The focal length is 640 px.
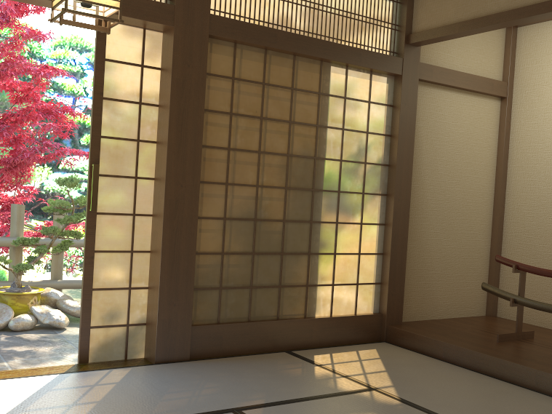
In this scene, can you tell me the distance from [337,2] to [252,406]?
3161 mm

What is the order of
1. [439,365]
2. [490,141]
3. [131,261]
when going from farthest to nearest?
[490,141]
[439,365]
[131,261]

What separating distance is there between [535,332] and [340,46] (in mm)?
2933

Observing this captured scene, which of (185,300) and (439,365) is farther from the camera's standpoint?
(439,365)

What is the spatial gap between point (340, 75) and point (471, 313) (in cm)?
263

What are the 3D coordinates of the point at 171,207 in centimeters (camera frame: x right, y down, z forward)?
(-69, 1, 429)

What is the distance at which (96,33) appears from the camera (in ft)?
13.7

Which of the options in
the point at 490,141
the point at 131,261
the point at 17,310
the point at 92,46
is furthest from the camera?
the point at 92,46

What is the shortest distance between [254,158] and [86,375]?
188 cm

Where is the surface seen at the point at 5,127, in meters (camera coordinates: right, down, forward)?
(-2.83, -0.83, 6.78)

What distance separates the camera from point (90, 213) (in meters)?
4.19

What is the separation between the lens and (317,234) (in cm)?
507

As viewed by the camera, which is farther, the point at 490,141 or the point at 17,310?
the point at 490,141

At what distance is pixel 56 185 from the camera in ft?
33.1

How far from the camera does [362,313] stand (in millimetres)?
5356

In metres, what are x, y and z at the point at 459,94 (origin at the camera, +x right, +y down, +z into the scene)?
(1.66, -1.01, 5.83)

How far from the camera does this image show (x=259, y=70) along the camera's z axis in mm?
4706

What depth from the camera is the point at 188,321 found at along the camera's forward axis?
4395mm

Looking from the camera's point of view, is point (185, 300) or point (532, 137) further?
point (532, 137)

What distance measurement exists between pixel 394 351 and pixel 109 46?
10.1ft

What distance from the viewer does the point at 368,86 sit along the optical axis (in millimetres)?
5273

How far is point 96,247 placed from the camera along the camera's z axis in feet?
13.9

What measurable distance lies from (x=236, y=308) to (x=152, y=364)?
752 mm
